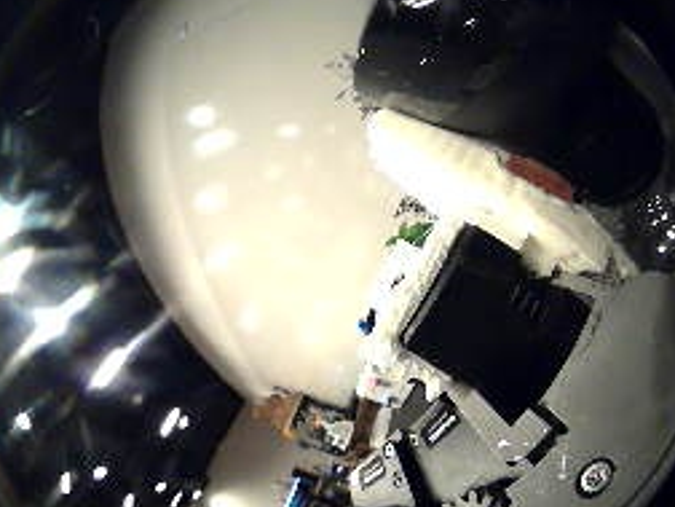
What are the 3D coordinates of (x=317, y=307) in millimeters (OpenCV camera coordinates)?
(-107, 277, 1027)

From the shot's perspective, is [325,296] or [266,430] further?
[266,430]

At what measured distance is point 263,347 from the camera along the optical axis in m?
1.62

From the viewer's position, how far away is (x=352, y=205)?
0.67 meters

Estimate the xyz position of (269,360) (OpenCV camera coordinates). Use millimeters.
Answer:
(-689, 1033, 1770)

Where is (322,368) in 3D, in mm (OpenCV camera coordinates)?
(-130, 910, 1450)

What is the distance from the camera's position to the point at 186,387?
10.280 feet

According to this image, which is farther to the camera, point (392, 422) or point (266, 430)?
point (266, 430)

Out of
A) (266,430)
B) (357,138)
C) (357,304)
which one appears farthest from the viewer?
(266,430)

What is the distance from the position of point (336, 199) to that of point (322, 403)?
93.53 inches

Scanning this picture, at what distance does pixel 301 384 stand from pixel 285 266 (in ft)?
5.38

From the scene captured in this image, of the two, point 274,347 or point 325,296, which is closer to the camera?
point 325,296

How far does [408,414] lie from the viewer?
0.51 m

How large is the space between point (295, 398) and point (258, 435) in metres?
4.27

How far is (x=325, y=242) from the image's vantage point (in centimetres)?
79.7

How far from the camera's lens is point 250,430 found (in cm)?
417.9

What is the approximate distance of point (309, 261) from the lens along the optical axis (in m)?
0.88

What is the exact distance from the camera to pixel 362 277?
819mm

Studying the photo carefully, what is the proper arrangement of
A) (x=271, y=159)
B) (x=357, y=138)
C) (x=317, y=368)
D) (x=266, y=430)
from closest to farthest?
(x=357, y=138), (x=271, y=159), (x=317, y=368), (x=266, y=430)

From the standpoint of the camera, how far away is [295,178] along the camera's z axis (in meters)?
0.69

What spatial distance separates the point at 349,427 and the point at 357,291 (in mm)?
1107

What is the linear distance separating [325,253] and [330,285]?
0.17m

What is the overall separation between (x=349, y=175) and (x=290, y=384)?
232.3 cm
